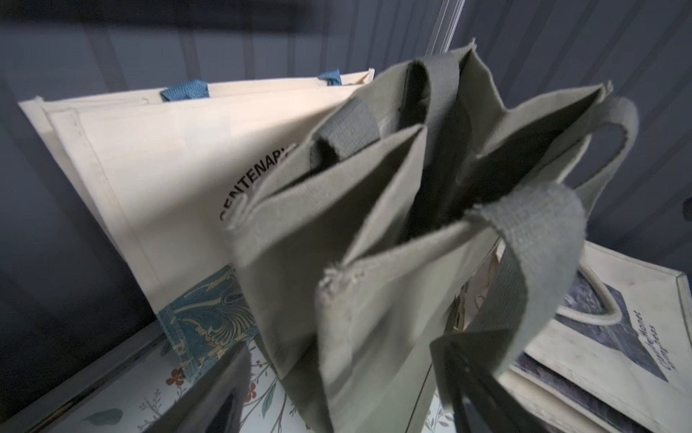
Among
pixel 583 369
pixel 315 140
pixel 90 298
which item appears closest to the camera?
pixel 315 140

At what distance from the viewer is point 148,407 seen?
232mm

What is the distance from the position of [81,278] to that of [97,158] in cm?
13.9

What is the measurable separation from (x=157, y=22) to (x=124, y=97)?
55mm

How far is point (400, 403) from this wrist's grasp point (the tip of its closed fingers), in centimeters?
23.8

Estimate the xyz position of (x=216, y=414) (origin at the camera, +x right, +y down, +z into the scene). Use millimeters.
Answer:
(-39, 56, 73)

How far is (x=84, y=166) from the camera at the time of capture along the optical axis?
0.139 metres

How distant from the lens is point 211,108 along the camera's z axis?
0.192m

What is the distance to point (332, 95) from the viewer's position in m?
0.275

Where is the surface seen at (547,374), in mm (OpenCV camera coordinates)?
(236, 173, 284)

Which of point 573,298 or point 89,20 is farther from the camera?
point 573,298

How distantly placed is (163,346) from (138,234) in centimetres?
17.0

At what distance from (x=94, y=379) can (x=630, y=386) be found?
0.576 meters

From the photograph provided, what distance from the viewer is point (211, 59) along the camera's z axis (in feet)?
0.693

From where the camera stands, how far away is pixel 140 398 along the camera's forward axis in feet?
0.777

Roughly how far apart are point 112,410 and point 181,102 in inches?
10.72

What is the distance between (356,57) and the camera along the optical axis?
36.8 centimetres

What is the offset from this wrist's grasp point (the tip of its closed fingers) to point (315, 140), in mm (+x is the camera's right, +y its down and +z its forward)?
(-13, -80, 6)

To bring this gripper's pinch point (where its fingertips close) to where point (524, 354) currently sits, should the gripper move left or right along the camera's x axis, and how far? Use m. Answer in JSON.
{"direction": "right", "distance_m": 0.218}

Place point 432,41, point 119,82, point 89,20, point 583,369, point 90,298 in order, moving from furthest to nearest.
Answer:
1. point 432,41
2. point 583,369
3. point 90,298
4. point 119,82
5. point 89,20

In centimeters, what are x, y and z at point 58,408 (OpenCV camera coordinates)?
(-26.5, 16.6, 22.3)

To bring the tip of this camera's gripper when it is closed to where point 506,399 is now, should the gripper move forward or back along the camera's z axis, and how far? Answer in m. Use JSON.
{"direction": "back", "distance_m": 0.030}

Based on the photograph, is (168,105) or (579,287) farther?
(579,287)

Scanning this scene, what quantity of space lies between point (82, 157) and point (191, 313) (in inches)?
5.89

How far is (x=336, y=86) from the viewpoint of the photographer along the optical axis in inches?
11.13

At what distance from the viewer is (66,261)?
0.199m

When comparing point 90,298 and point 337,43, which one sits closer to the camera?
point 90,298
